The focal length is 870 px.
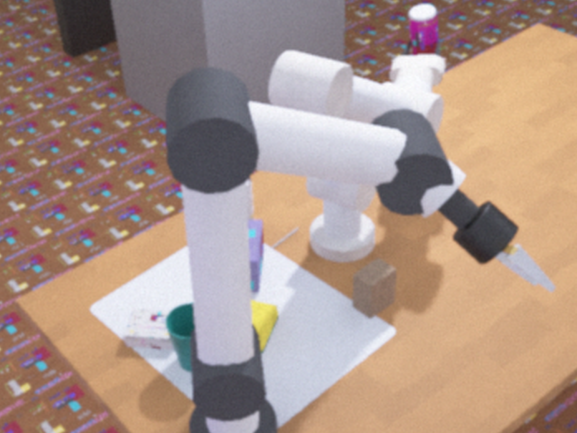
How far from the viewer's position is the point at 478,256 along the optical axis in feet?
3.927

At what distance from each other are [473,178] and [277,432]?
75.9 cm

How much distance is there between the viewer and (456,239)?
3.940ft

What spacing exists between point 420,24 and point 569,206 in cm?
46.1

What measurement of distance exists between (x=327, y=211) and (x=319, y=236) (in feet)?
0.197

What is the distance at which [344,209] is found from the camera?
5.234 ft

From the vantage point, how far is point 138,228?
2.756 m

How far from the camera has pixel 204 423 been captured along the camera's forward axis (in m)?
1.317

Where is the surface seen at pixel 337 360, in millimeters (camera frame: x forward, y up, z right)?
(1456, -238, 80)

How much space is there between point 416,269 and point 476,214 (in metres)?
0.441

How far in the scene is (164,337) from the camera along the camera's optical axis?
1.466m

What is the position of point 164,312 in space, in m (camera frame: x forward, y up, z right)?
(1.512, -0.168, -0.215)

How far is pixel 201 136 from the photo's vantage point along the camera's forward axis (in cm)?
93.4

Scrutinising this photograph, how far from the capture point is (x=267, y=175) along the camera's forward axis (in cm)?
186.8

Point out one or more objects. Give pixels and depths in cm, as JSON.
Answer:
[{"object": "box", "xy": [373, 287], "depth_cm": 148.6}, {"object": "can", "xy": [423, 30], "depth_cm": 169.7}]

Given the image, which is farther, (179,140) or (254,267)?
(254,267)
